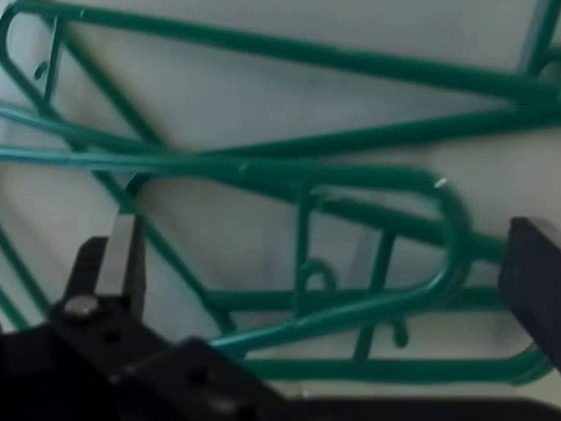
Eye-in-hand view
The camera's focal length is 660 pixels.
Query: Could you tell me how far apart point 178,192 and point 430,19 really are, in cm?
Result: Roughly 14.1 cm.
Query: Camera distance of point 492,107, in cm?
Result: 24.3 cm, roughly.
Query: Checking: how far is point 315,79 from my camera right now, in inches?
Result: Roughly 11.2 in.
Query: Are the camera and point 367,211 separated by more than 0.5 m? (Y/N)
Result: N
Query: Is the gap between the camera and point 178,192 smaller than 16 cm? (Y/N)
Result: N
